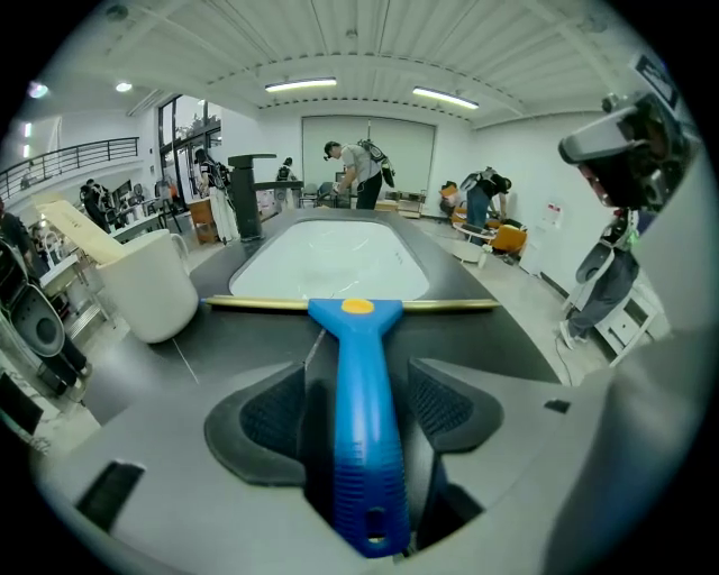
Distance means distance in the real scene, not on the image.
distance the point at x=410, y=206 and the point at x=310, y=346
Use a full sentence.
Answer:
As the crow flies, the point at x=410, y=206 to the point at x=310, y=346 is 491.8 cm.
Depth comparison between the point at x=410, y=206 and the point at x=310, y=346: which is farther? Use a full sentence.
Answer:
Between the point at x=410, y=206 and the point at x=310, y=346, the object deeper in the scene is the point at x=410, y=206.
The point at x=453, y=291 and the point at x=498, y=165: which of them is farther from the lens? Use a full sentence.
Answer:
Of the point at x=453, y=291 and the point at x=498, y=165, the one with the larger depth is the point at x=498, y=165.
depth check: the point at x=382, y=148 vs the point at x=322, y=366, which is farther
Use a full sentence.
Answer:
Of the point at x=382, y=148 and the point at x=322, y=366, the more distant from the viewpoint is the point at x=382, y=148.
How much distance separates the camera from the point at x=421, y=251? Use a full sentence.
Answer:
From the viewpoint of this photo, the point at x=421, y=251 is 33.7 cm away.
